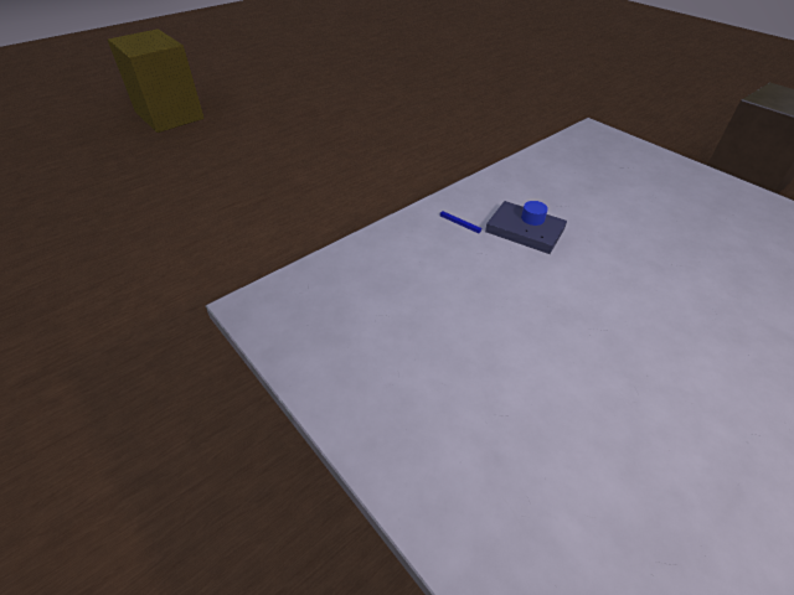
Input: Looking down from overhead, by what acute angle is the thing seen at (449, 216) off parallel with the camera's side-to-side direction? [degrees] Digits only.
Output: 38
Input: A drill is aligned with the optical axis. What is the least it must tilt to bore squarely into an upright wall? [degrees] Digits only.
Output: 45
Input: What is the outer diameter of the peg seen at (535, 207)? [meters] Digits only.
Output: 0.041
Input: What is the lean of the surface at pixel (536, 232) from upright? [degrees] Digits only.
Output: 89
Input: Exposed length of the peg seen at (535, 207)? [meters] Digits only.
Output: 0.024
